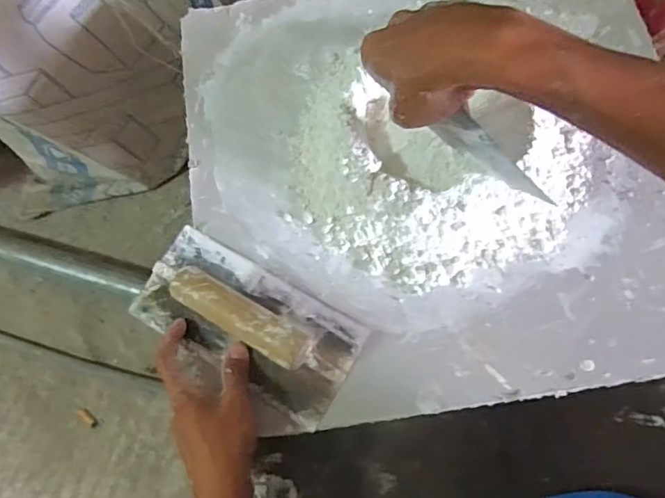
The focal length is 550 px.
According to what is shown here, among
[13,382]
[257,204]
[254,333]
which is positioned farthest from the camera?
[13,382]

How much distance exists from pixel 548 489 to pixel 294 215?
31.3cm

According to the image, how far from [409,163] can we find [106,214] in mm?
634

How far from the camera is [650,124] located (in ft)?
0.845

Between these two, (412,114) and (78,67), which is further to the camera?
(78,67)

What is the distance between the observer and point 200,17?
596mm

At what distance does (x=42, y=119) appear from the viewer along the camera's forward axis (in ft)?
2.402

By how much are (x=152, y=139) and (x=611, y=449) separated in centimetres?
73.1

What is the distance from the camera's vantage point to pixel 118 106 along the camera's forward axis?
0.780m

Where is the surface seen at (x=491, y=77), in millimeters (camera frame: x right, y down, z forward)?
(81, -88, 278)

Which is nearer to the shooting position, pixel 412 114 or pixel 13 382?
pixel 412 114

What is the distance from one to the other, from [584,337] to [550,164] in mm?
142

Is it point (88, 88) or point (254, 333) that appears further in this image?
point (88, 88)

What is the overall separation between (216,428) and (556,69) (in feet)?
1.054

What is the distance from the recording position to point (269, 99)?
54.6 cm

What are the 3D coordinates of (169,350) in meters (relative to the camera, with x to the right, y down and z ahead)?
(-0.134, 0.084, 0.448)

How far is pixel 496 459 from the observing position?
0.456 metres

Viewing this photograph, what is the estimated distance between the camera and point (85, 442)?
80.0cm

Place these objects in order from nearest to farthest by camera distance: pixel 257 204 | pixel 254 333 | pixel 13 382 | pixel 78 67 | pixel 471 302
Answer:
pixel 254 333 → pixel 471 302 → pixel 257 204 → pixel 78 67 → pixel 13 382

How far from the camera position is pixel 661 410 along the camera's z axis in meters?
0.453

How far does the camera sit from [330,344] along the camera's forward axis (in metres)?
0.451

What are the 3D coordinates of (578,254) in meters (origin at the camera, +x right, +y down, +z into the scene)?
(0.199, 0.004, 0.441)

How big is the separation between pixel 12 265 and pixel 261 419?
0.688 meters
